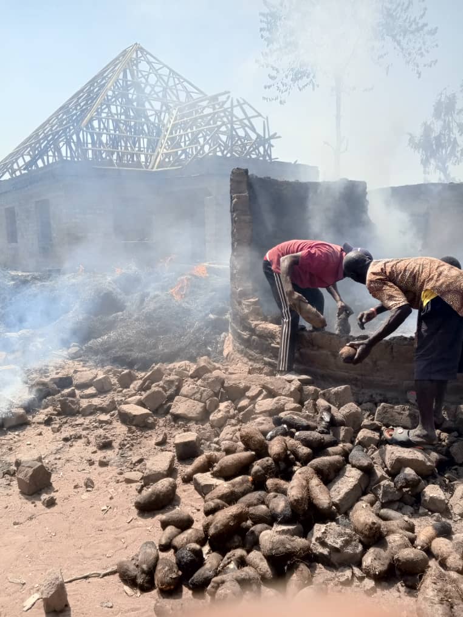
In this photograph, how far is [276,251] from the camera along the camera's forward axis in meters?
5.60

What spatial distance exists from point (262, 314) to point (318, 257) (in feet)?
4.57

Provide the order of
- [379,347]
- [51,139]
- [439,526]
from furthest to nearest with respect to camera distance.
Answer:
[51,139]
[379,347]
[439,526]

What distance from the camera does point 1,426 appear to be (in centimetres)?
516

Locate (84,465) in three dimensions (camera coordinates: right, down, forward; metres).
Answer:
(-1.35, 1.45, 4.31)

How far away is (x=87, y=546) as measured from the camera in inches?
124

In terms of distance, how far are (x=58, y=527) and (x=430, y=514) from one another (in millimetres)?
2602

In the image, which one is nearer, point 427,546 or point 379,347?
point 427,546

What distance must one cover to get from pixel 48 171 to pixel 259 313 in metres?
13.0

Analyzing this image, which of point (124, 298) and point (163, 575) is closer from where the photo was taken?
point (163, 575)

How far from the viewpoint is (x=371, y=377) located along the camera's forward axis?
4.97 m

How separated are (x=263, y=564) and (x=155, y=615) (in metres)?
0.63

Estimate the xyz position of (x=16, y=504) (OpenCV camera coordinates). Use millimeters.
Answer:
(-1690, 1542, 3664)

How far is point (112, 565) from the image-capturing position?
2.94 meters

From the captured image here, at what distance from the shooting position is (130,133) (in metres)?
18.6

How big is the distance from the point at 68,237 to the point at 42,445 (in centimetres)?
1277

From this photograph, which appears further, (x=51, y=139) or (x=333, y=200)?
(x=51, y=139)

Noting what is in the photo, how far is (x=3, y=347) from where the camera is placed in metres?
8.70

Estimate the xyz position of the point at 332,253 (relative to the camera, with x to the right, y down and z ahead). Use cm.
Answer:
(113, -62, 524)

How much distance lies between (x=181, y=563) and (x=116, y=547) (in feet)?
2.13

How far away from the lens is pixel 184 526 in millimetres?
3113

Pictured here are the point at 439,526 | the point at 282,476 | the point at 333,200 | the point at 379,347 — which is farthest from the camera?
the point at 333,200

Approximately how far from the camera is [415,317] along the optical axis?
8992 mm
